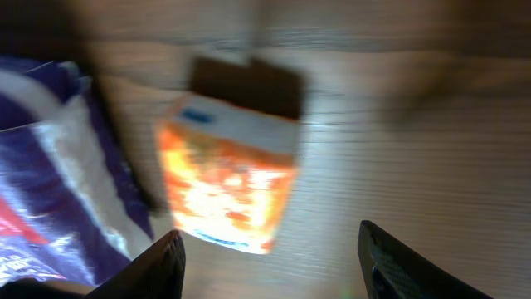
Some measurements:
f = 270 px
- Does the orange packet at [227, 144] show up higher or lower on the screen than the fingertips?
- higher
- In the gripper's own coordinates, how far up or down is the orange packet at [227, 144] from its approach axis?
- 3.4 cm up
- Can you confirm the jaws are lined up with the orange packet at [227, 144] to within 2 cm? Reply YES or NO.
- NO
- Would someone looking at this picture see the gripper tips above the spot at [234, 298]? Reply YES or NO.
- YES
